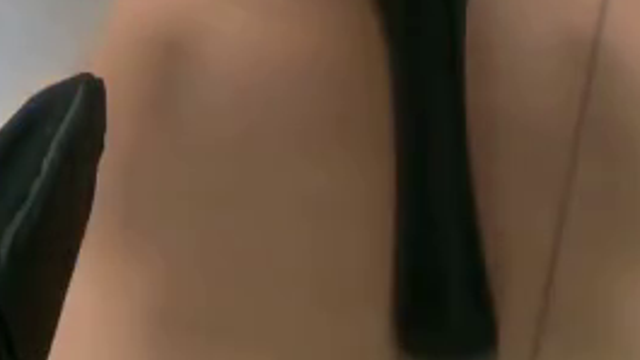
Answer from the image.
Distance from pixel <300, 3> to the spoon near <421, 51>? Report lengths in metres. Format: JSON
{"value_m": 0.041}
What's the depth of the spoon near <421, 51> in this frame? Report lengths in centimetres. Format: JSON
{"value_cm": 18.1}
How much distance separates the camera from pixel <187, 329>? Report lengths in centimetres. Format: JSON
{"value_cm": 17.6}
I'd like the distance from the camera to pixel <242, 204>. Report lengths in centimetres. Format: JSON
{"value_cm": 18.5}
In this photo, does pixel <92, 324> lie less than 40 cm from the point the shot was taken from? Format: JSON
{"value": true}
